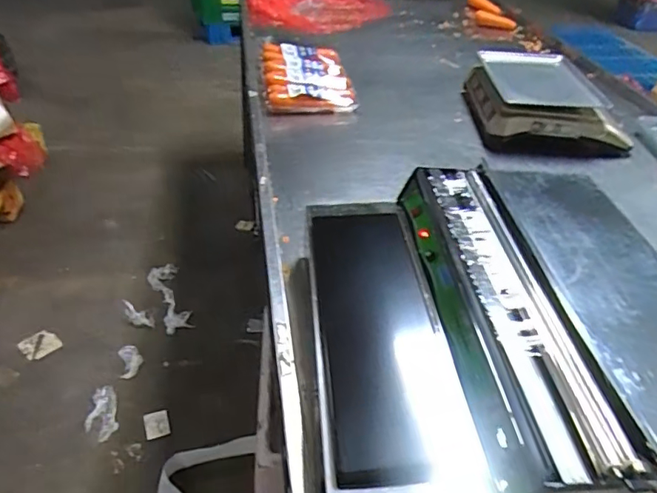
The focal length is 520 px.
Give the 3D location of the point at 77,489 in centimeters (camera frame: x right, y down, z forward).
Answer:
(-64.2, 62.2, 133.1)

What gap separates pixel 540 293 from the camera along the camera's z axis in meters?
0.580

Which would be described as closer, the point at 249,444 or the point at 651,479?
the point at 651,479

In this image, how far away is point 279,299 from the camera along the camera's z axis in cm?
72.3

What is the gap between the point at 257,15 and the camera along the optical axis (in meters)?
2.061

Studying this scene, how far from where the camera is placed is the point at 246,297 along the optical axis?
1.743m

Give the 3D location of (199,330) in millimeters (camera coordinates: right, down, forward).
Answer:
(-437, 284, 1761)

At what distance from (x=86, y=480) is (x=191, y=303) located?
649mm

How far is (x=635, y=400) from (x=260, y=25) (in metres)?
2.037

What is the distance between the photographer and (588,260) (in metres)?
0.639

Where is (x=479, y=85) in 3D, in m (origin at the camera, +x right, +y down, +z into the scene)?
(0.384, -0.411, 1.329)

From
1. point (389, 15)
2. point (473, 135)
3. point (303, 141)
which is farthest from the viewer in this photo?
point (389, 15)

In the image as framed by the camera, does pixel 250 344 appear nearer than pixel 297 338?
No

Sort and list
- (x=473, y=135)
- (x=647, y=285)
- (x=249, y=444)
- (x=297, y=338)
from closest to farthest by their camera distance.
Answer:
(x=647, y=285) < (x=297, y=338) < (x=473, y=135) < (x=249, y=444)

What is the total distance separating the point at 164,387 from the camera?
1.566 meters

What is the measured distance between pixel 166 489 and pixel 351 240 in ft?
3.074

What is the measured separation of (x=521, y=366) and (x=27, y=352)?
5.300 ft

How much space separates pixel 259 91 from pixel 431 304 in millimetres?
900

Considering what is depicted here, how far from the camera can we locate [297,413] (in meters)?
0.588

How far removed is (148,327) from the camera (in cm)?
175.6

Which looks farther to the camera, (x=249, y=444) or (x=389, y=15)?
(x=389, y=15)

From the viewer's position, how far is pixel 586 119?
1.192m

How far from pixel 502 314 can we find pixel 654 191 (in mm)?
798
